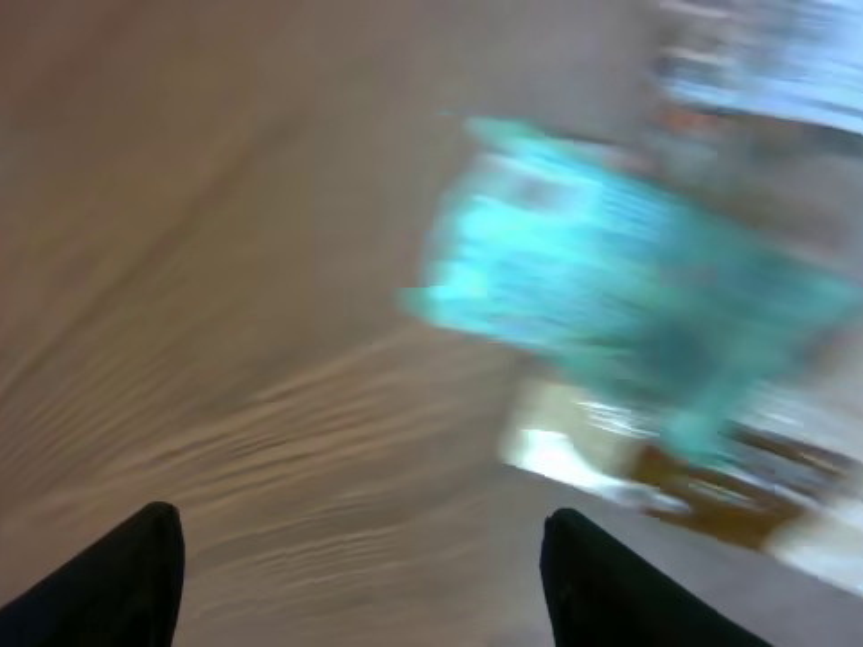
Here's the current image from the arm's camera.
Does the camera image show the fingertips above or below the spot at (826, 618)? The fingertips appear above the spot at (826, 618) in the camera image.
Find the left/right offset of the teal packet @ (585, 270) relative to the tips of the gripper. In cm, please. Should be 8.8 centimetres right.
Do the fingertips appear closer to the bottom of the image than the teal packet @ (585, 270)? Yes.
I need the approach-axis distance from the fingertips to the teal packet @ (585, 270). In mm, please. It's 154 millimetres.
